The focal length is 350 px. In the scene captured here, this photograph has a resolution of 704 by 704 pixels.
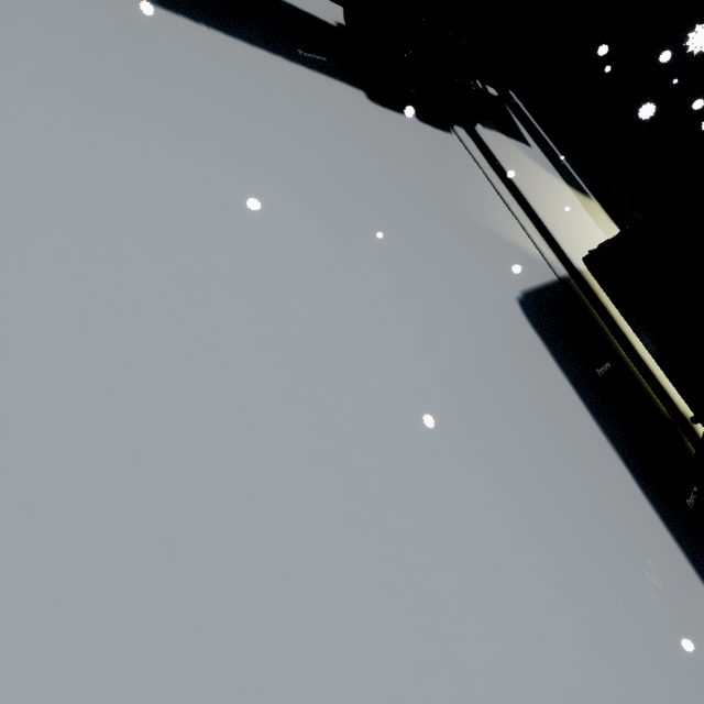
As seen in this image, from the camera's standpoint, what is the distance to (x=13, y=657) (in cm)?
199

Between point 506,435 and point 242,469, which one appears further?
point 506,435

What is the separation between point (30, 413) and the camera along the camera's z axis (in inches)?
97.9

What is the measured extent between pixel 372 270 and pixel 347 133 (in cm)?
294

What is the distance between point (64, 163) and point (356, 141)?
4.33m

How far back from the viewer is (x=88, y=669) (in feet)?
6.89

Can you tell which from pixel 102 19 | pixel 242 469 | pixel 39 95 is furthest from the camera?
pixel 102 19

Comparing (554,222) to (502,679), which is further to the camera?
(554,222)

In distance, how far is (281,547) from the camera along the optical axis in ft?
9.35

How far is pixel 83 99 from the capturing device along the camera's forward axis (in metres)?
3.83

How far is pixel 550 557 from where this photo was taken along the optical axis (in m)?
4.08

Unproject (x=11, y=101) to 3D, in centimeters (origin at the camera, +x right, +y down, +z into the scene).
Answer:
(-332, -244, 343)

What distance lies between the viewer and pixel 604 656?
3.85 m

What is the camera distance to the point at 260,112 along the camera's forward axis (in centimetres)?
519

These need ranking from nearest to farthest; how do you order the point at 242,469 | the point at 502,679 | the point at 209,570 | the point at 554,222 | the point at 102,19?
the point at 209,570
the point at 242,469
the point at 502,679
the point at 102,19
the point at 554,222

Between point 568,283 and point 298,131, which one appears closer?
point 298,131

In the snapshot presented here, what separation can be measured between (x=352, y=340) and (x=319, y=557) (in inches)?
87.1

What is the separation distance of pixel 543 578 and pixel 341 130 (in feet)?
23.1

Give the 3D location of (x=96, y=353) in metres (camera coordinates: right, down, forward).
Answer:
(-2.06, 0.01, 2.84)

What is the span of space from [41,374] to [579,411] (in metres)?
6.73

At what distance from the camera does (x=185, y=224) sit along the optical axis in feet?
12.3

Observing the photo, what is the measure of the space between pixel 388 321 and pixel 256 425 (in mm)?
2163

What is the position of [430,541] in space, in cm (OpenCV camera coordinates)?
(78, 187, 347)
